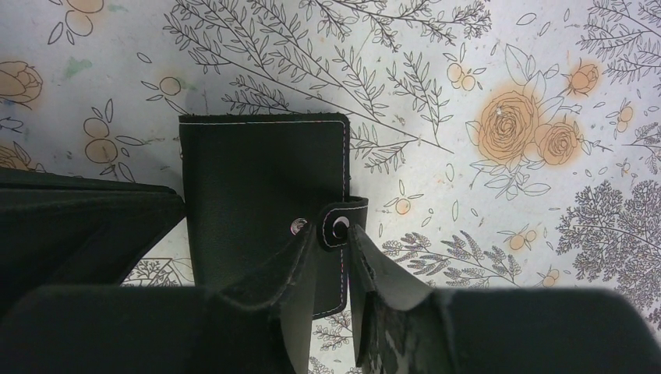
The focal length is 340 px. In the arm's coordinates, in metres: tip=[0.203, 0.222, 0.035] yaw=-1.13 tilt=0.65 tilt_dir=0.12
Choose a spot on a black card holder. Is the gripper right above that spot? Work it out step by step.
Black card holder: pixel (267, 161)
Where the gripper would land: (330, 228)
Gap right in the picture ≈ -0.025 m
Gap up in the picture ≈ 0.031 m
Picture right, in the arm's axes = (cos(yaw), sin(yaw)) = (cos(-1.13), sin(-1.13)) = (0.427, -0.904)
Picture up, in the arm's axes = (-sin(yaw), cos(yaw)) = (0.904, 0.427)
Move = gap right × picture right + gap up × picture up = -0.025 × (0.427, -0.904) + 0.031 × (0.904, 0.427) = (0.017, 0.036) m
Goal = tip + move = (0.203, 0.222) + (0.017, 0.036) = (0.220, 0.258) m
Distance to move = √(0.017² + 0.036²) = 0.040 m
Lined up (within 0.02 m)? 0.040 ≥ 0.02, so no
